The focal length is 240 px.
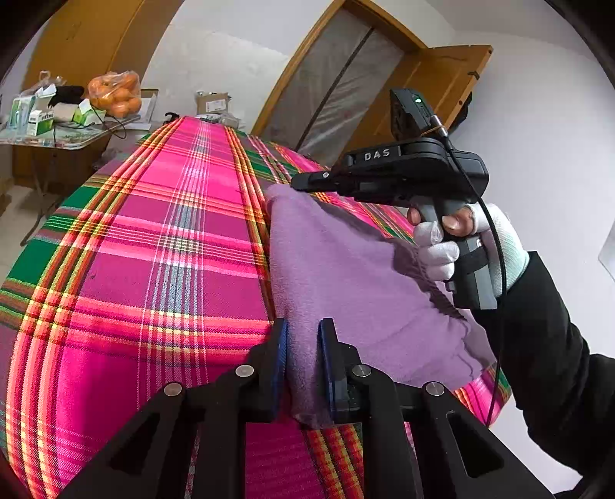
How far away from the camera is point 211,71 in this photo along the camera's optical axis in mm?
1109

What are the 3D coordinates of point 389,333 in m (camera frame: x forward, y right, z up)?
(0.170, 0.064, -0.054)

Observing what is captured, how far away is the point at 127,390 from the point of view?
6.6 centimetres

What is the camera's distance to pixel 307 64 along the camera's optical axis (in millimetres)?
1414

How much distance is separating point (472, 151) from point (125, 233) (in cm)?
159.1

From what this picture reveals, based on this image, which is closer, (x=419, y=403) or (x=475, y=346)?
(x=419, y=403)

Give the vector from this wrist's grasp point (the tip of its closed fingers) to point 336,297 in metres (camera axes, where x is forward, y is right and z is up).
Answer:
(0.042, 0.023, 0.010)

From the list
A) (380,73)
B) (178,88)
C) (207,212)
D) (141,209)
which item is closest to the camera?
(141,209)

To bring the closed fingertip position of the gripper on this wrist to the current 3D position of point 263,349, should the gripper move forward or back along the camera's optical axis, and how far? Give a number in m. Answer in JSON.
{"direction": "back", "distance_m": 0.035}

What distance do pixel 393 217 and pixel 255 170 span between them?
415mm

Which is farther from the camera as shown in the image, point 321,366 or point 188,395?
point 321,366

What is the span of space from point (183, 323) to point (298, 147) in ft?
6.91

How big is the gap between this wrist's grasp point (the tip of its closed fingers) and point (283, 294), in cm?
2.3

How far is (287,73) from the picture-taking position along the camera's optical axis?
1.25m

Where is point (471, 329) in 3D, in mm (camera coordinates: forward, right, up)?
(220, 194, -77)

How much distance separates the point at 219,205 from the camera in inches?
8.31

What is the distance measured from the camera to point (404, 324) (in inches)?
7.23

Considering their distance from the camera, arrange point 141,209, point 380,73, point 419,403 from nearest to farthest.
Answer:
point 419,403
point 141,209
point 380,73

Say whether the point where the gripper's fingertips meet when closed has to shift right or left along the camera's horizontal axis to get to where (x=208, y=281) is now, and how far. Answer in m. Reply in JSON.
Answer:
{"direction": "left", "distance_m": 0.059}

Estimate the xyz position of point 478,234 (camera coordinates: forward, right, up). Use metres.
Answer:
(0.164, 0.149, 0.025)

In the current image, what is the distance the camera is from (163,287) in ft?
0.38

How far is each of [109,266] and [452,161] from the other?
0.24 meters

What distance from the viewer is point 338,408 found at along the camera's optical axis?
6.4cm

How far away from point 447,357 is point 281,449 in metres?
0.17

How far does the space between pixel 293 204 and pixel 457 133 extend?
5.180ft

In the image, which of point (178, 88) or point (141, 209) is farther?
point (178, 88)

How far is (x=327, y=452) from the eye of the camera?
8.7 centimetres
